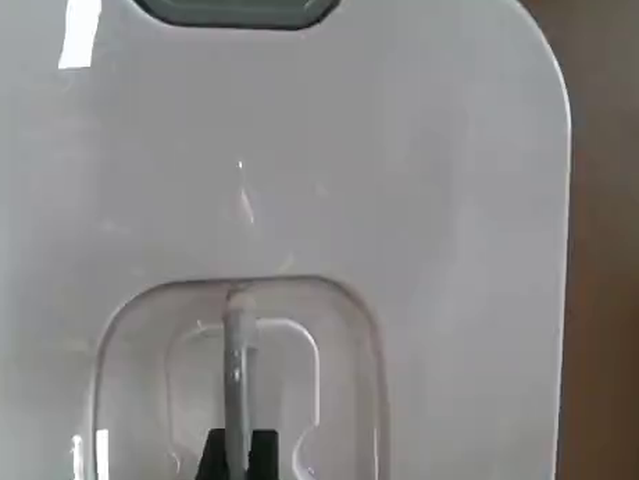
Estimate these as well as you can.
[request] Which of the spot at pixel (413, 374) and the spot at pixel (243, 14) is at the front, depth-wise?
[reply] spot at pixel (243, 14)
